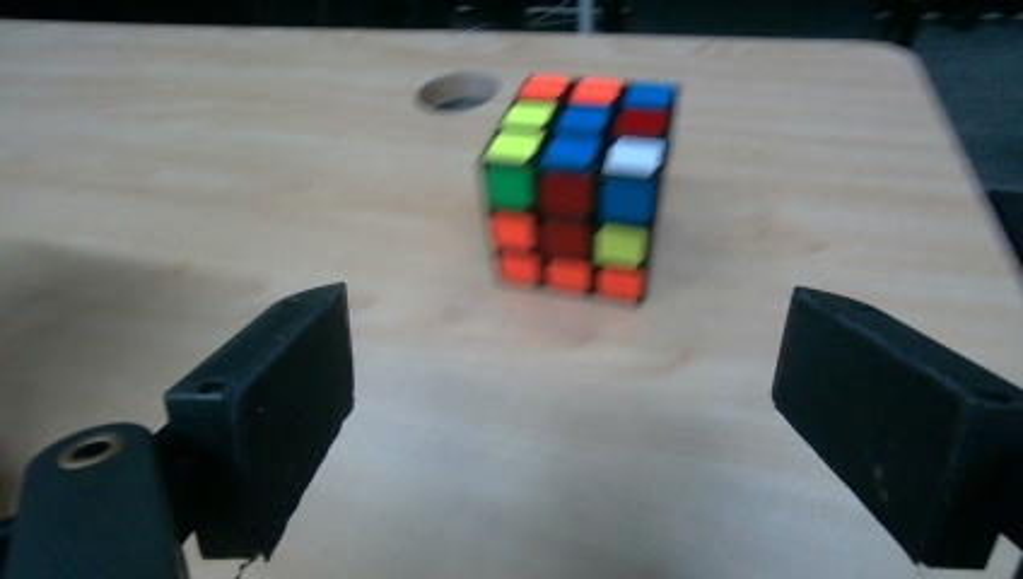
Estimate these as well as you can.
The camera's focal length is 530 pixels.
**How much jaw opening does the scrambled puzzle cube require?
(A) 8 cm
(B) 6 cm
(C) 4 cm**
(B)

**What's the biggest dimension of the scrambled puzzle cube?
(A) 4 cm
(B) 8 cm**
(B)

**Give me the range from the camera to the scrambled puzzle cube.
(A) 17 cm
(B) 11 cm
(C) 26 cm
(D) 41 cm**
(A)

